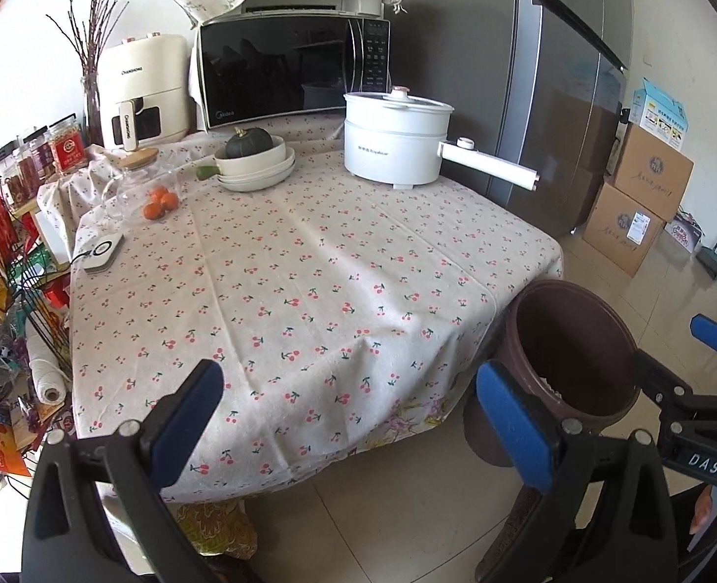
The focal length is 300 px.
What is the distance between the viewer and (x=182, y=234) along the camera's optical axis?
1.458 ft

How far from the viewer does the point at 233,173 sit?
52.2 cm

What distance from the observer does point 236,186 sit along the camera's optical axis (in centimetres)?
53.6

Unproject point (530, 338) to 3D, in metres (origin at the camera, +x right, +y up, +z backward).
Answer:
(0.327, -0.092, -0.506)

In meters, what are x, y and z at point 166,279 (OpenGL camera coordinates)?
(-0.268, 0.014, -0.364)

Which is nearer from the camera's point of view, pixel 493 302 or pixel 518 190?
pixel 493 302

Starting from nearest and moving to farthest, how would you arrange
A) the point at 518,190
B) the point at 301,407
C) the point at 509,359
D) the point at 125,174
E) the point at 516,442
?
the point at 516,442
the point at 301,407
the point at 509,359
the point at 125,174
the point at 518,190

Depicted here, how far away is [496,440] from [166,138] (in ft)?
3.076

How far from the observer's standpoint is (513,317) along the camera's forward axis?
0.375 metres

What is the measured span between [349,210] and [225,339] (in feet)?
1.006

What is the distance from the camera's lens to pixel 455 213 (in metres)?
0.529

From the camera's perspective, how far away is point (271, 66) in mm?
500

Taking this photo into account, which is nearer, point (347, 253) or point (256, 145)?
point (347, 253)

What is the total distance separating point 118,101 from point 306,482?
0.891m

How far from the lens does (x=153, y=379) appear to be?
10.06 inches

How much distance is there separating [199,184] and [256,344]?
0.468m

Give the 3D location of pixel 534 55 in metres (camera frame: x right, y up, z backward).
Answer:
(0.385, 0.494, -0.415)

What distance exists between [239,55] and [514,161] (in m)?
0.659

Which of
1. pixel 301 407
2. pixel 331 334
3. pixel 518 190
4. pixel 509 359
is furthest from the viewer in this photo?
pixel 518 190

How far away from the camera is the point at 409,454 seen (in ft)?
1.675

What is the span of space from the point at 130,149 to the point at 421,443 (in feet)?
2.828

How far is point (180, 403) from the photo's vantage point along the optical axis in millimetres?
77
